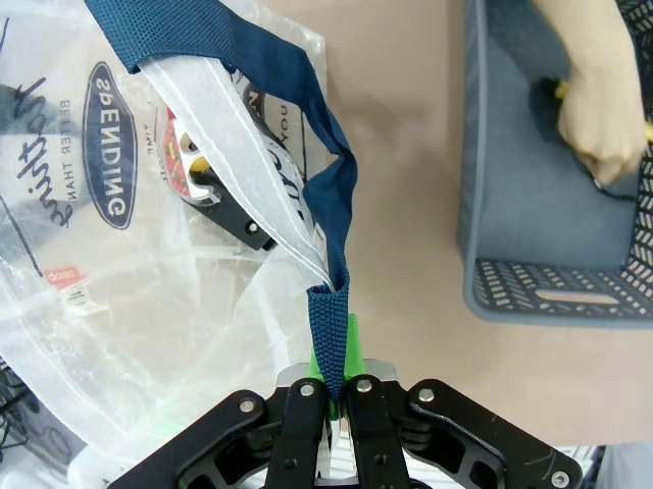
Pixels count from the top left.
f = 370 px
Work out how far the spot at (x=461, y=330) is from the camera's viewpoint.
367mm
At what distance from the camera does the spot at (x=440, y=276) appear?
358mm
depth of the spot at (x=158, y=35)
75mm
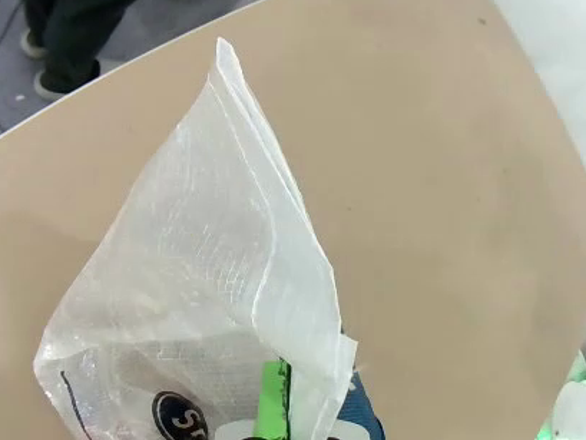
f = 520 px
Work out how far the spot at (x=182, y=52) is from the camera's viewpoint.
409mm
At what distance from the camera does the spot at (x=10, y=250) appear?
312mm
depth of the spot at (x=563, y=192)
699mm
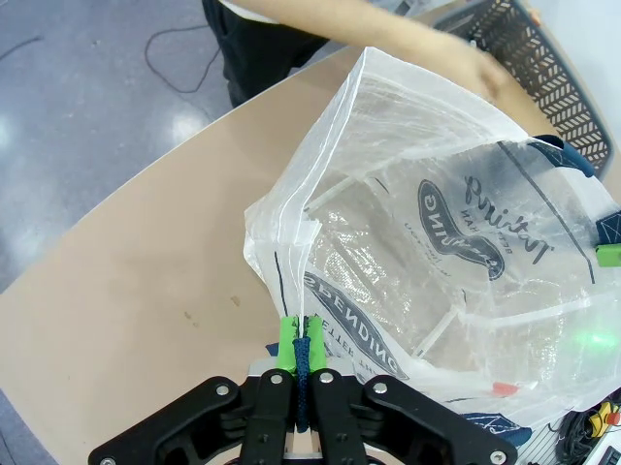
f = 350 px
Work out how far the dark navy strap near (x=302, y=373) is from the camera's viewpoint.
112mm
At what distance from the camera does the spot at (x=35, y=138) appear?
1119mm
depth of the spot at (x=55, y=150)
1136mm
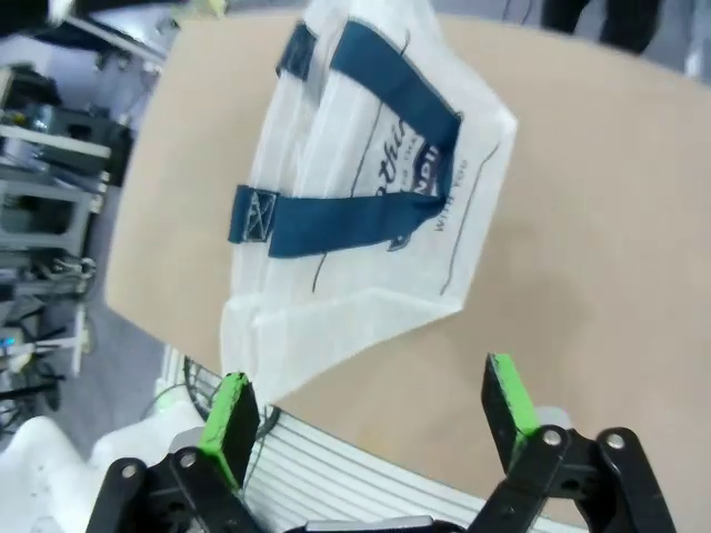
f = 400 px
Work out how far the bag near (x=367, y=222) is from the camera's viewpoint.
309mm
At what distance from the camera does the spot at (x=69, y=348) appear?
1682mm
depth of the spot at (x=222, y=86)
585mm
